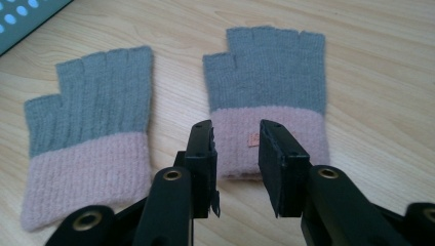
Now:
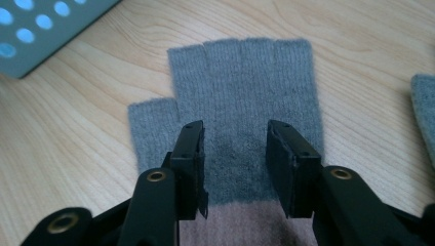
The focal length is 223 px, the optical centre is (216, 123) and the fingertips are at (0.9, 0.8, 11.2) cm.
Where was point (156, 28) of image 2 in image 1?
[51, 53]
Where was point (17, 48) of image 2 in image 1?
out of view
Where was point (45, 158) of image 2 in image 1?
out of view
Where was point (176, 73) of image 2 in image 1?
[61, 78]
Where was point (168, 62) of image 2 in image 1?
[56, 72]
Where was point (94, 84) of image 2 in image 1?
[3, 96]
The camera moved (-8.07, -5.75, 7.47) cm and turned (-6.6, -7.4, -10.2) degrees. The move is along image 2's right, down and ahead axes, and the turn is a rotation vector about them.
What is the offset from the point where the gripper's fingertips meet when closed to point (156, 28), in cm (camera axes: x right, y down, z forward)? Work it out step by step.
In image 1: (51, 53)
Lens distortion: small
Corrected for the turn = (51, 53) rotated by (6.6, 7.4, 10.2) degrees = (101, 5)
Parallax in x = 101 - 156 = -55 px
Pixels from centre = 101 - 216 = -115 px
Depth = (focal length * move right - pixels from centre * move ahead) / parallax = (223 * (-8.07) - (-115) * 7.47) / (-55) = (-1799.61 - (-859.05)) / (-55) = -940.56 / (-55) = 17.1 cm
Right of the camera = (x - centre x) * depth / focal length = (156 - 216) * 17.1 / 223 = -4.6 cm
Down from the camera = (y - centre y) * depth / focal length = (28 - 123) * 17.1 / 223 = -7.3 cm
Offset = (right, down, depth) - fingertips = (-4.6, -7.3, 17.1) - (0.9, 0.8, 11.2) = (-5.5, -8.1, 5.9) cm
If I closed now, would that point be between the fingertips? no
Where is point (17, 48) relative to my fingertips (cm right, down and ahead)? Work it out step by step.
In image 1: out of view, so can't triangulate
Depth ~ 14.7 cm
Right of the camera = (x - centre x) * depth / focal length = (17 - 216) * 14.7 / 223 = -13.1 cm
Down from the camera = (y - centre y) * depth / focal length = (48 - 123) * 14.7 / 223 = -4.9 cm
Offset = (right, down, depth) - fingertips = (-13.1, -4.9, 14.7) - (0.9, 0.8, 11.2) = (-14.0, -5.7, 3.5) cm
If I closed now, would that point be between the fingertips? no
